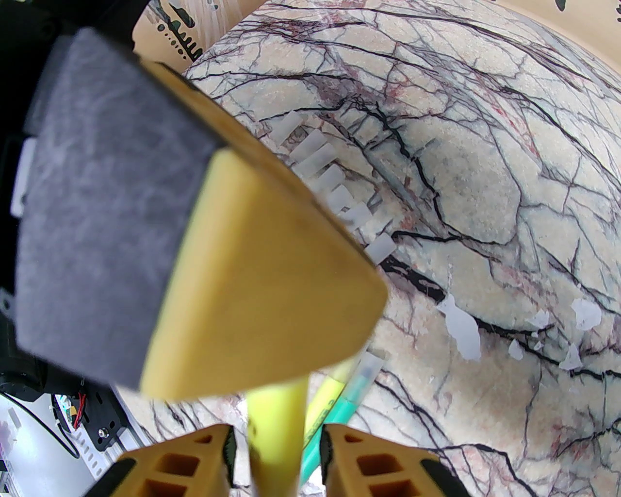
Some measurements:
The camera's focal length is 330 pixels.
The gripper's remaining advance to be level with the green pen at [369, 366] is 9 cm.
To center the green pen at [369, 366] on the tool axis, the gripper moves 6 cm to the right and 8 cm down.
